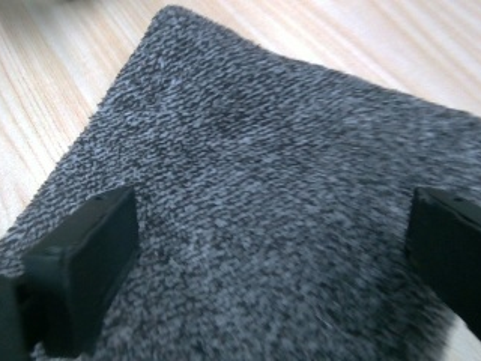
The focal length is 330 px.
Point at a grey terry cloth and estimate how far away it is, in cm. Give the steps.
Location: (275, 154)
Opposite edges: (64, 156), (431, 292)
Apparent size = sqrt((431 - 64)**2 + (292 - 156)**2) = 391 px
Real size ~ 12.2 cm
Depth = focal length * real size / apparent size = 330 * 12.2 / 391 = 10.3 cm
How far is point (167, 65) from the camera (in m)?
0.119
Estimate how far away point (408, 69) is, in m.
0.149
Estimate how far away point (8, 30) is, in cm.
15.4
